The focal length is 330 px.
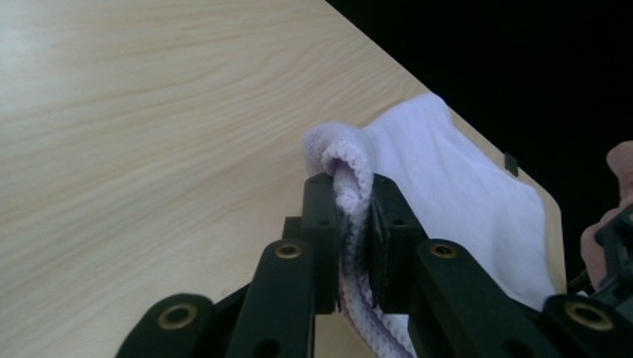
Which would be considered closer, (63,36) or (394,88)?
(63,36)

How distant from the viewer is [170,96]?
0.23 m

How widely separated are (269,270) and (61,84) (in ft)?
0.67

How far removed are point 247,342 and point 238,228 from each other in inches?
5.73

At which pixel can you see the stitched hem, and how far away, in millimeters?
(351,194), 97 millimeters

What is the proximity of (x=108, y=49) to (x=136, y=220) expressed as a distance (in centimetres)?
13.8

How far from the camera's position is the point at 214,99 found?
24.5 centimetres

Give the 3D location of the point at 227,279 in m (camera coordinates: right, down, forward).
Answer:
(-0.046, 0.052, 0.168)

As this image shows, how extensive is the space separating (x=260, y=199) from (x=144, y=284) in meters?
0.08

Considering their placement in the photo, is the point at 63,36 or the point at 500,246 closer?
the point at 63,36

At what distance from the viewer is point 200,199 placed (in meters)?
0.19

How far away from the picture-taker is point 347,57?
0.41 m

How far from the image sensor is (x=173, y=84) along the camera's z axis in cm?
23.5

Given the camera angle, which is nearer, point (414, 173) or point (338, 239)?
point (338, 239)

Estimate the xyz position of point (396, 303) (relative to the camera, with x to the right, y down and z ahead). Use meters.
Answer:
(0.020, 0.031, 0.080)

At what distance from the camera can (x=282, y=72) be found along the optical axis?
314 mm

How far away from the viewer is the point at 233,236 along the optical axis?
18.4 centimetres

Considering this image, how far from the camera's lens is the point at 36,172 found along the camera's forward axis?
0.16m
